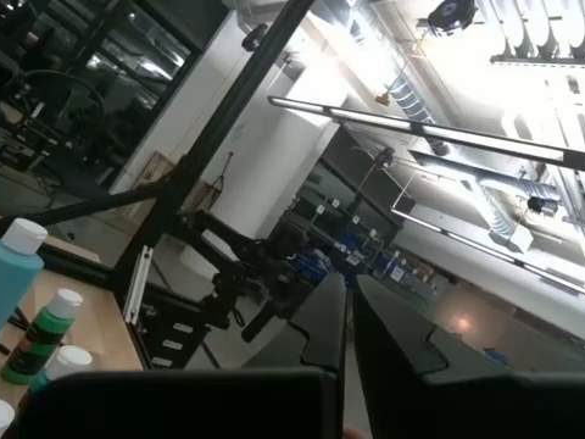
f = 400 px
Guess how far the point at [356, 226] is from the lens. Give it in m.
Answer:
4.42 m
State how much farther from the camera the point at [499, 37] is than the point at [20, 361]. Give it in m.
Answer:
1.83 m
Which object, the point at [546, 257] or the point at [280, 277], has more distance to the camera?
Answer:
the point at [546, 257]
the camera and the point at [122, 112] more than 5 m apart? Answer yes or no.
Answer:
no
How much distance separates the camera from the point at [226, 34]? Give it in m.
Answer:
4.21 m
Using depth, how far is the point at [280, 277] from the point at [122, 112]? Give it in m.
Answer:
3.68 m
Distance, the point at [546, 257] to the point at [20, 361]? Give it in m.
Answer:
4.71 m
